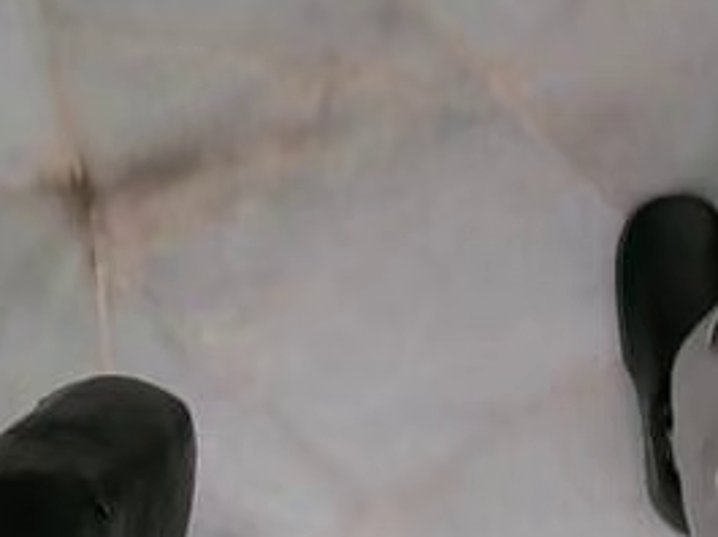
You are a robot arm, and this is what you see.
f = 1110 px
**Question:** Is the surface at (600, 473) at less than 1000 mm from the camera? Answer yes or no.
**Answer:** Yes.

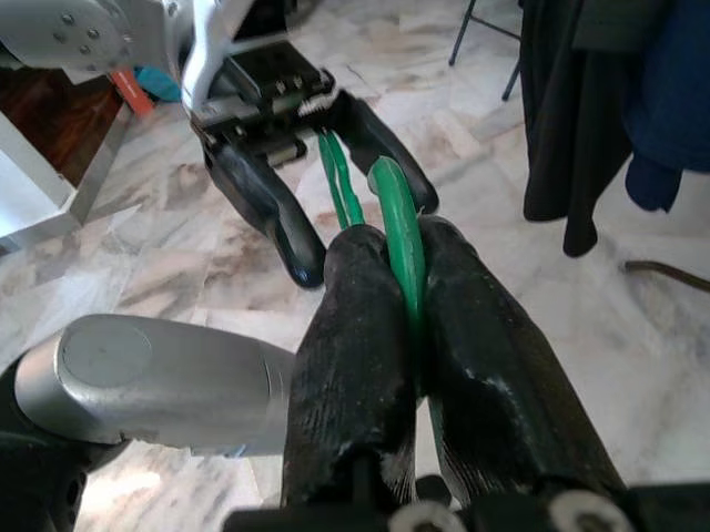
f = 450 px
**Question:** Is the surface at (232, 447) at less than 550 mm from the camera? Answer yes or no.
**Answer:** Yes.

